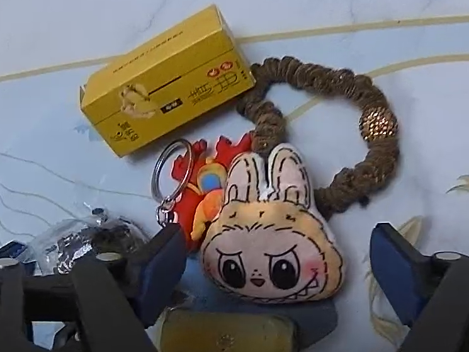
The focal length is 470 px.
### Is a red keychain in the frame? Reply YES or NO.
YES.

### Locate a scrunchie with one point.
346,136

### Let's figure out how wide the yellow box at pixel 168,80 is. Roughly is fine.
~39 millimetres.

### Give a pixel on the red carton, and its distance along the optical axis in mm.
No red carton in this image.

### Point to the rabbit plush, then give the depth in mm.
274,237, 153 millimetres

